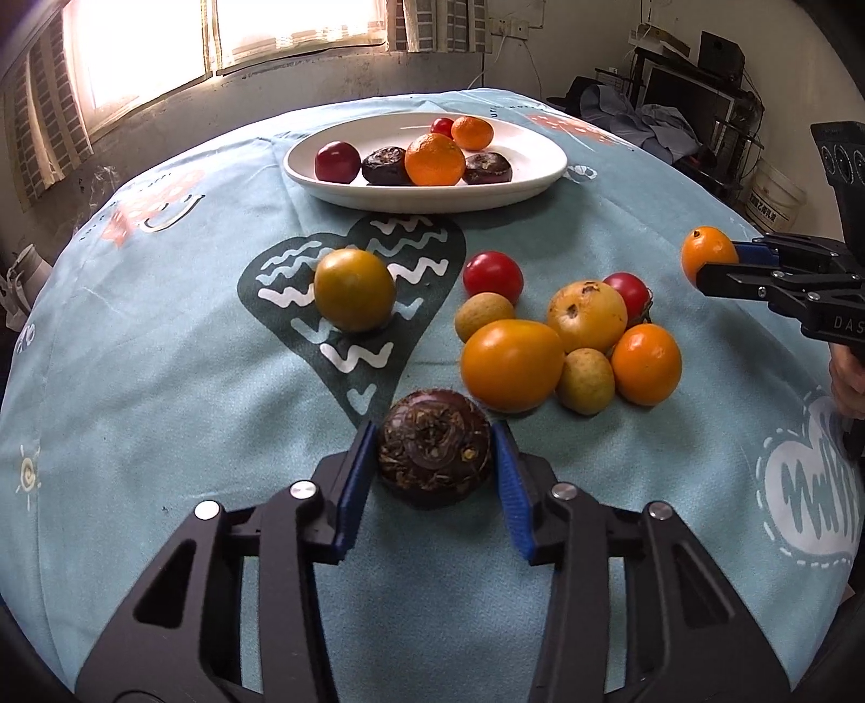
how far and which way, in camera directions (left/right, up/down, forward/back), is the white plate at pixel (539,162) from the cherry tomato at pixel (491,272)? (Unit: mm)

right by 73 mm, up by 138 mm, forward by 115 mm

Versus the cherry tomato at pixel (491,272), is the dark brown wrinkled fruit at pixel (433,438) closer or farther in camera depth?

closer

Ignoring horizontal offset, is the speckled yellow fruit at pixel (481,309) down or up from the white plate at pixel (539,162) in the frame?

down

